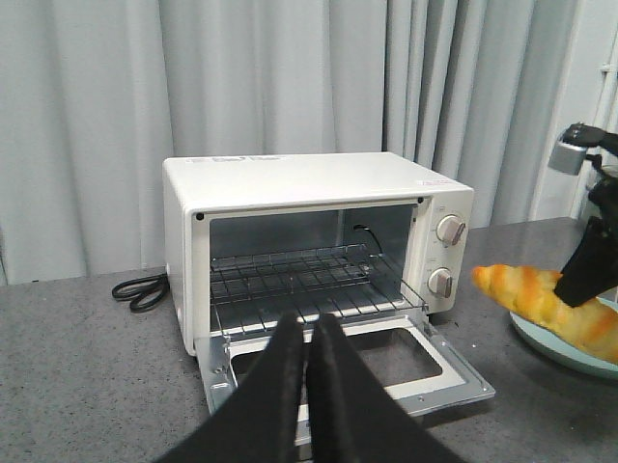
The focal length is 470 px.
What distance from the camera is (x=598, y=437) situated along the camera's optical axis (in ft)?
1.612

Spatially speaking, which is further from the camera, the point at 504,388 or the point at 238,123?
the point at 238,123

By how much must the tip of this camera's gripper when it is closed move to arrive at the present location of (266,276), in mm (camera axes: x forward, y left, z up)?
(575, 63, -60)

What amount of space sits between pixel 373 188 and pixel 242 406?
501 mm

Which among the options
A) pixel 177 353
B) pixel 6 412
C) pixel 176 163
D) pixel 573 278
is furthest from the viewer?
pixel 176 163

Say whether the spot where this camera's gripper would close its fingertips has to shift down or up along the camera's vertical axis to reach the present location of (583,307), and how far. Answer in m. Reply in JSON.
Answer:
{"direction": "down", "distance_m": 0.047}

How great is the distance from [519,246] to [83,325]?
2.575 feet

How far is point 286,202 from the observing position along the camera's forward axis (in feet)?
1.654

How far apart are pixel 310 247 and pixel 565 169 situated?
1.511 ft

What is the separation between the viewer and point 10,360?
0.544m

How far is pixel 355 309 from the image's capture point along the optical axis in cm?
62.0

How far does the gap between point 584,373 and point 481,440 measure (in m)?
0.200

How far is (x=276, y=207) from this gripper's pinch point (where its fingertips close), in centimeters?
39.0

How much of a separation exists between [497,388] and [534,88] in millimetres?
667

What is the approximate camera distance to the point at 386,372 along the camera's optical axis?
562 mm

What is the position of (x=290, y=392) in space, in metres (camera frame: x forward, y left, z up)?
(0.078, 0.003, -0.029)

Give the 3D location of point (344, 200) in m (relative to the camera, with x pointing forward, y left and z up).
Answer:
(0.530, -0.039, 0.014)

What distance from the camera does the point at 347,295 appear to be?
66.2 centimetres

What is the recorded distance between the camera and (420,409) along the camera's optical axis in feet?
1.518

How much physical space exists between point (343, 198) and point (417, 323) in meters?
0.199

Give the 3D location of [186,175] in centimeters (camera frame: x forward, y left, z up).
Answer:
(57.2, 14.7, 4.5)

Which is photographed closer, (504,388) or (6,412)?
(6,412)

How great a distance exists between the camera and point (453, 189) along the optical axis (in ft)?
1.909

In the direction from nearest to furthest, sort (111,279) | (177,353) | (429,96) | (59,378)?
(59,378)
(177,353)
(111,279)
(429,96)

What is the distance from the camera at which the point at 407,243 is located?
0.619 metres

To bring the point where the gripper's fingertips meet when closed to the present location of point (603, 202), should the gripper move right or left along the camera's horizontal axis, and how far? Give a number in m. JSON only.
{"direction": "right", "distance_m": 0.223}

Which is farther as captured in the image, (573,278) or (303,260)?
(303,260)
